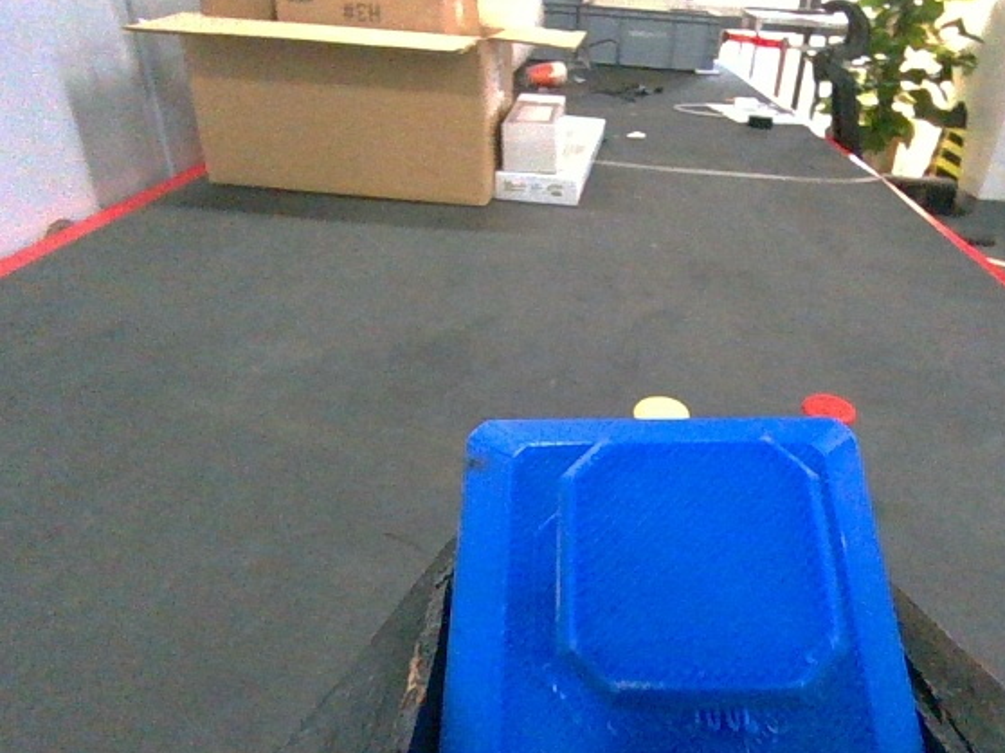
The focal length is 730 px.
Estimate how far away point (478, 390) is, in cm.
69.9
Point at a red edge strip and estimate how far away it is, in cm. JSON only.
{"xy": [134, 204], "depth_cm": 109.2}
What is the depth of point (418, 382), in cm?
70.3
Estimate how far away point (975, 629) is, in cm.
47.3
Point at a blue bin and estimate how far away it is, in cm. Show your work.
Location: (674, 642)
Edges: (451, 617), (894, 617)
Span in pixels = 894 - 451 = 443 px
Real span ~ 4.3 cm
Depth = focal length * real span / span in pixels = 730 * 4.3 / 443 = 7.1 cm
